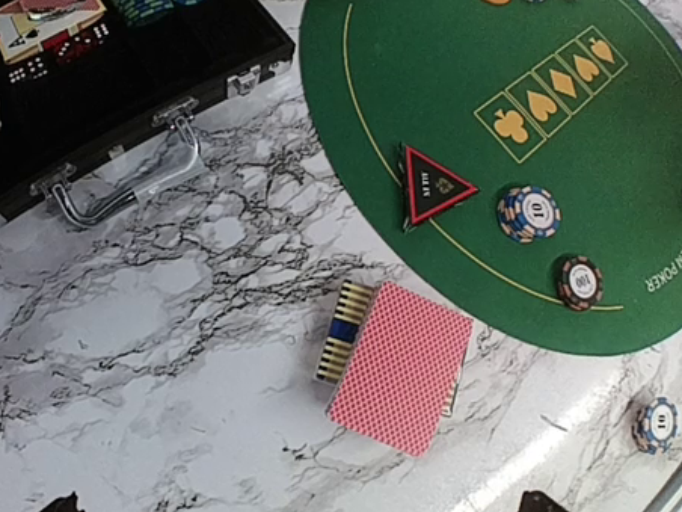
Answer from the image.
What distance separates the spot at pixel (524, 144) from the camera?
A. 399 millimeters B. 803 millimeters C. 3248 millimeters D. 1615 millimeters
A.
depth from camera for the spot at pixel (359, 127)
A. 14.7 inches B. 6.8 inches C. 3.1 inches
A.
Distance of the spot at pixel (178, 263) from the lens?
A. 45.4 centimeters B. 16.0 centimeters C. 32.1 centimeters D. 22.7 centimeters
C.
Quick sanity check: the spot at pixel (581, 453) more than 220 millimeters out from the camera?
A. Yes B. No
A.
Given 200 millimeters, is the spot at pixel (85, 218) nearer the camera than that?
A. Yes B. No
B.
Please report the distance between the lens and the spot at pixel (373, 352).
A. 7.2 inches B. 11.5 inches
B.
